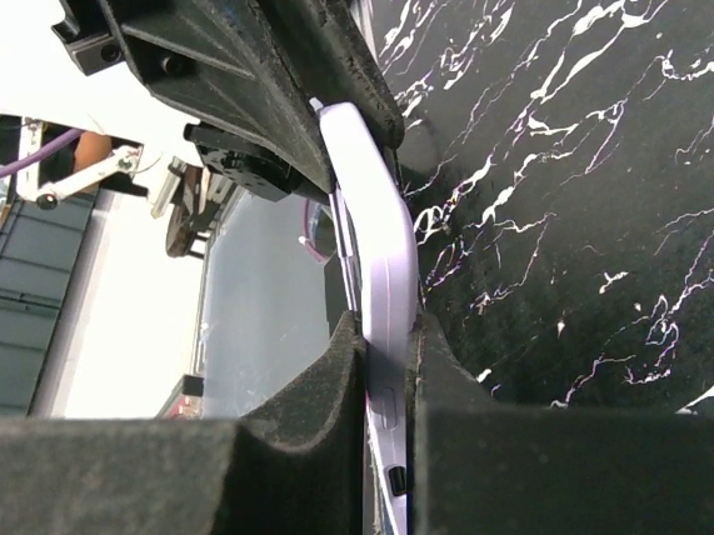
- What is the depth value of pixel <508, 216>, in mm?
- Approximately 313 mm.
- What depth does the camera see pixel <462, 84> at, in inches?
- 15.8 in from the camera.
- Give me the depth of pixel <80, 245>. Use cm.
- I'd say 248.7 cm.
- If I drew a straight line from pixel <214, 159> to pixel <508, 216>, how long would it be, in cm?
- ~23.8 cm
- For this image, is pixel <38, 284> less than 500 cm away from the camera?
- yes
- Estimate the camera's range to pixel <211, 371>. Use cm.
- It's 80.0 cm away.
